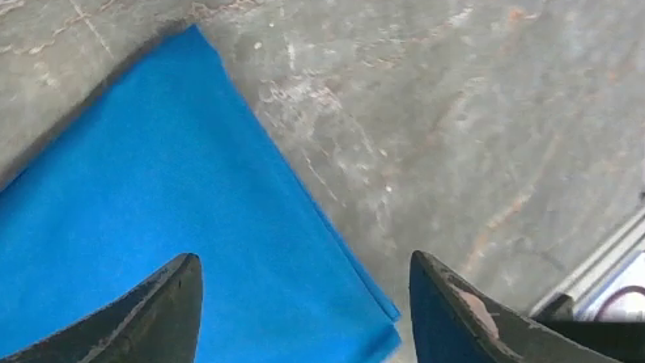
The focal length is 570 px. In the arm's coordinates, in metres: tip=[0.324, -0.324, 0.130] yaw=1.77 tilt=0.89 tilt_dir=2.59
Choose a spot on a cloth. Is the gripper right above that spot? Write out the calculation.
Cloth: at (164, 180)
Spot straight below the gripper: (132, 182)
Gap right in the image ≈ 0.014 m
Gap up in the image ≈ -0.002 m
Image right, in the arm's axes = (cos(yaw), sin(yaw)) = (cos(1.77), sin(1.77)) = (-0.198, 0.980)
Image up, in the arm's axes = (-sin(yaw), cos(yaw)) = (-0.980, -0.198)
Move = gap right * image right + gap up * image up = 0.014 * (-0.198, 0.980) + (-0.002) * (-0.980, -0.198) = (-0.001, 0.014) m
Goal = tip + move = (0.324, -0.324) + (-0.001, 0.014) = (0.323, -0.310) m
Distance to move = sqrt((-0.001)^2 + 0.014^2) = 0.014 m
Lined up (within 0.02 m)? 0.014 < 0.02, so yes
